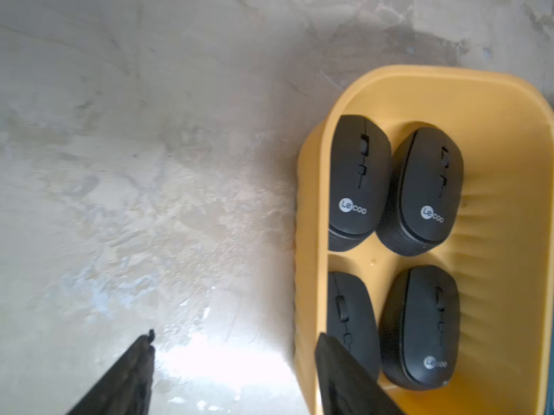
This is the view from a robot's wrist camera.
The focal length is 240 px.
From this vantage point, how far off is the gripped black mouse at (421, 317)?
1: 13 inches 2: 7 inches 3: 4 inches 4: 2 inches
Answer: 2: 7 inches
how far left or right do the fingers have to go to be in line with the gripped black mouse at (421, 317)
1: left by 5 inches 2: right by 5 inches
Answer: 2: right by 5 inches
